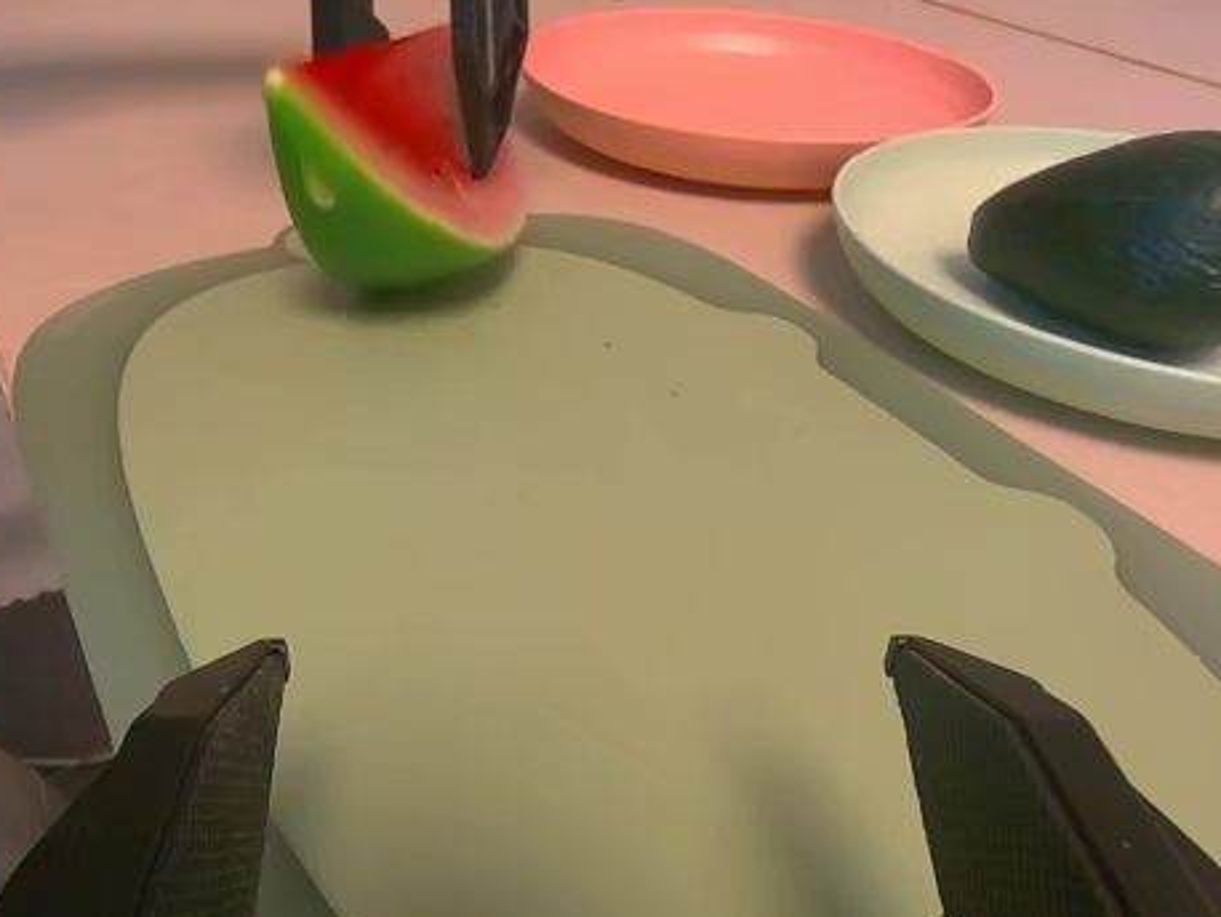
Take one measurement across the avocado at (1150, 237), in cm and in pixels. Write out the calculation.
True size: about 5.4 cm
Edge pixels: (1132, 143), (1173, 349)
Size in pixels = sqrt((1173 - 1132)^2 + (349 - 143)^2) = 210 px
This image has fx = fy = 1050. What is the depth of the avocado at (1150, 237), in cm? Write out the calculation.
Distance = focal length * true size / size in pixels = 1050 * 5.4 / 210 = 27.0 cm
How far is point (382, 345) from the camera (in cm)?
29.6
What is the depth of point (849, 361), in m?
0.296
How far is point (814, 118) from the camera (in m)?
0.428
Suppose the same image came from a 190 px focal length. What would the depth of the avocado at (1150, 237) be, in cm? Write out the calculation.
Distance = focal length * true size / size in pixels = 190 * 5.4 / 210 = 4.9 cm
